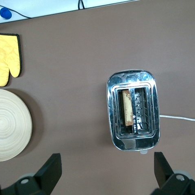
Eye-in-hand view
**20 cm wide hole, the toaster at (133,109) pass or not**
yes

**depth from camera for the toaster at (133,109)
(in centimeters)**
About 48 cm.

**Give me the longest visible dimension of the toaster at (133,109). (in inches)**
close to 10 in

